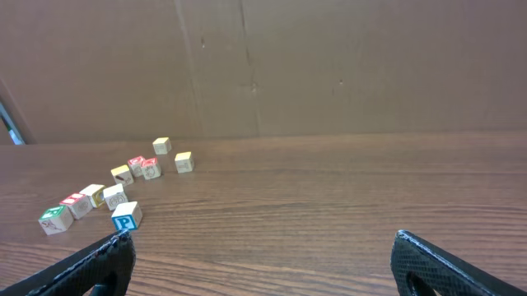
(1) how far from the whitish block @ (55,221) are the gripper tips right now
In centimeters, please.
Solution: About 45 centimeters from the whitish block @ (55,221).
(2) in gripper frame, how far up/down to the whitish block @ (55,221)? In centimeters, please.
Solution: The gripper should go 20 centimeters down.
